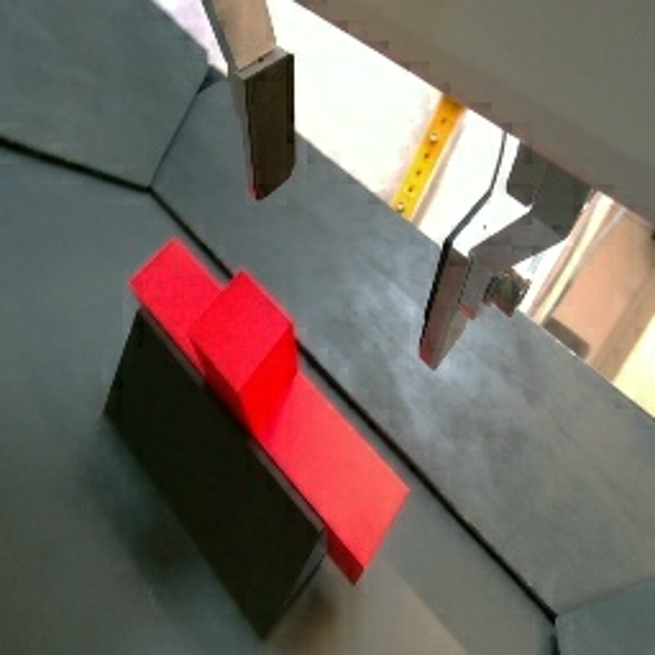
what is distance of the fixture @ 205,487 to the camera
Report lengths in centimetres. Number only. 17.9
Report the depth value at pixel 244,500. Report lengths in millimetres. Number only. 170
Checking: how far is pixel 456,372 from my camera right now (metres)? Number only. 0.413
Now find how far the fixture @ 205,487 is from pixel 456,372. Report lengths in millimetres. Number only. 303
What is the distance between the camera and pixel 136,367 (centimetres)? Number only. 19.6
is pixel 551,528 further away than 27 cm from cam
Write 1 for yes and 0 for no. 1
